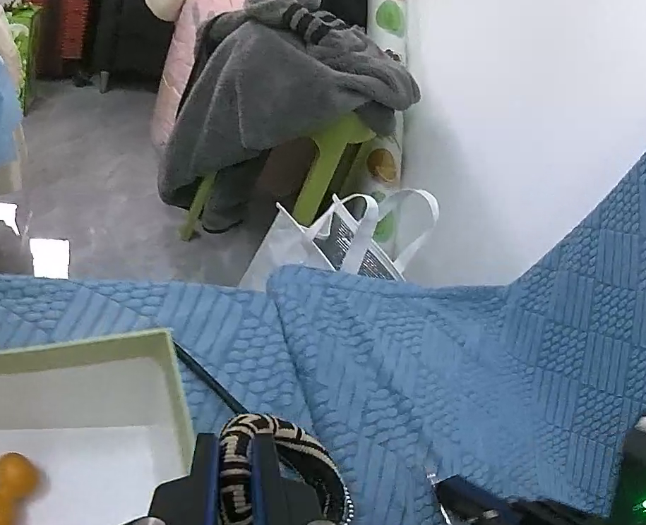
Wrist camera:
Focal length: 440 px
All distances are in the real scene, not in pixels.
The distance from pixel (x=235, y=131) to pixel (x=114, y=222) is 15.4 in.
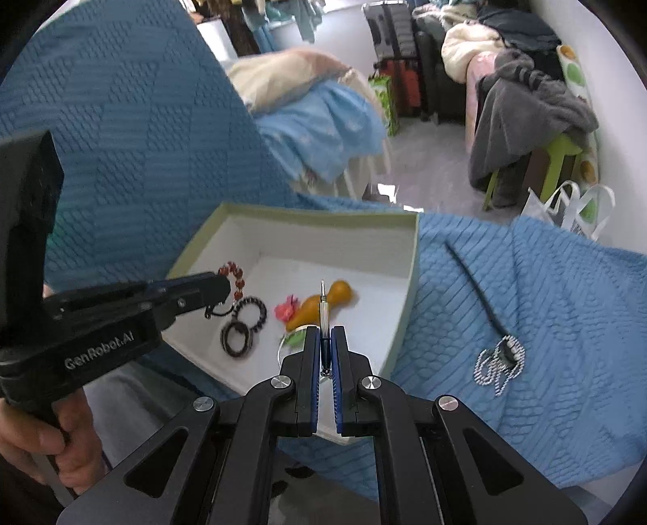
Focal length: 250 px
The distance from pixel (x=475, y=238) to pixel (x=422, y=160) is 38.5 in.
